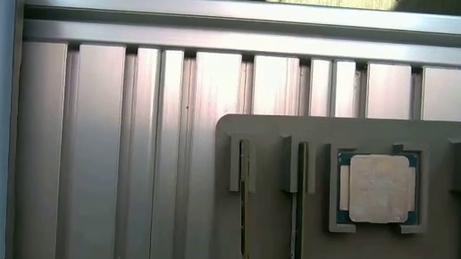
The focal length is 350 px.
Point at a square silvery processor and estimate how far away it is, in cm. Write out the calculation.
Location: (381, 179)
Opposite edges: (381, 154), (381, 222)
Apparent size = 222 - 154 = 68 px
Physical size ≈ 4.3 cm
Depth = focal length × physical size / apparent size = 350 × 4.3 / 68 = 22.1 cm
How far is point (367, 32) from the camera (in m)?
0.246
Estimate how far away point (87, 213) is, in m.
0.237
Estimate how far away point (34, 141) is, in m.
0.237
